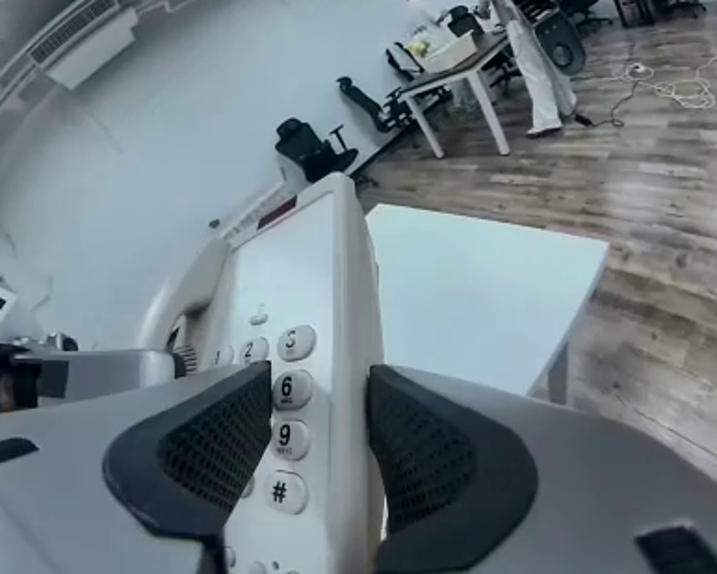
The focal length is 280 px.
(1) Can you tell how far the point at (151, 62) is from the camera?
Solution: 1.875 m
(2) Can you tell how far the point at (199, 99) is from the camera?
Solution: 2.276 m
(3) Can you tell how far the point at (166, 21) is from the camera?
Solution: 1.739 m
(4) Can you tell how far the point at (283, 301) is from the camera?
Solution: 0.123 m
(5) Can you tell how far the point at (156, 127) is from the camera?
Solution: 2.187 m
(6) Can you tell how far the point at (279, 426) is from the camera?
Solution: 0.107 m
